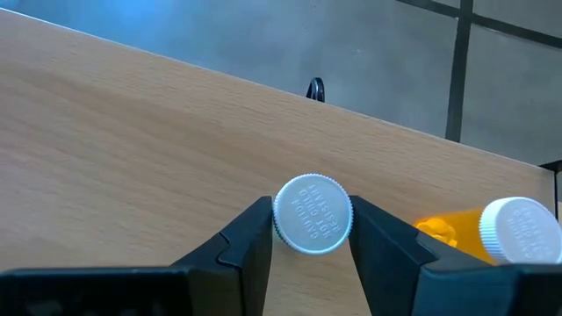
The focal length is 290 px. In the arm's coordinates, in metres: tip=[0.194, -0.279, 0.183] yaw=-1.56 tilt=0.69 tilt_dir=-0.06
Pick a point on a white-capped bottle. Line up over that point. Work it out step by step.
White-capped bottle: pixel (313, 213)
Going straight down, the gripper lands at: (314, 206)
Offset right in the picture: about -0.003 m
Offset up in the picture: about -0.005 m
Picture right, in the arm's axes = (cos(yaw), sin(yaw)) = (cos(-1.56), sin(-1.56)) = (0.011, -1.000)
Picture up, in the arm's axes = (-sin(yaw), cos(yaw)) = (1.000, 0.011)
Move = offset right * picture right + offset up * picture up = -0.003 * (0.011, -1.000) + (-0.005) * (1.000, 0.011) = (-0.005, 0.003) m
New position = tip + move = (0.194, -0.279) + (-0.005, 0.003) = (0.189, -0.276) m
Distance to move = sqrt((-0.005)^2 + 0.003^2) = 0.006 m
Lined up to begin with (within 0.02 m)? 0.006 < 0.02, so yes
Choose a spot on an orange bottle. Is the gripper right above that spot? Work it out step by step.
Orange bottle: pixel (492, 230)
Going straight down, the gripper lands at: (314, 206)
Offset right in the picture: about 0.061 m
Offset up in the picture: about -0.009 m
Picture right, in the arm's axes = (cos(yaw), sin(yaw)) = (cos(-1.56), sin(-1.56)) = (0.011, -1.000)
Picture up, in the arm's axes = (-sin(yaw), cos(yaw)) = (1.000, 0.011)
Move = offset right * picture right + offset up * picture up = 0.061 * (0.011, -1.000) + (-0.009) * (1.000, 0.011) = (-0.008, -0.061) m
New position = tip + move = (0.194, -0.279) + (-0.008, -0.061) = (0.186, -0.340) m
Distance to move = sqrt((-0.008)^2 + (-0.061)^2) = 0.062 m
Lined up (within 0.02 m)? 0.062 >= 0.02, so no
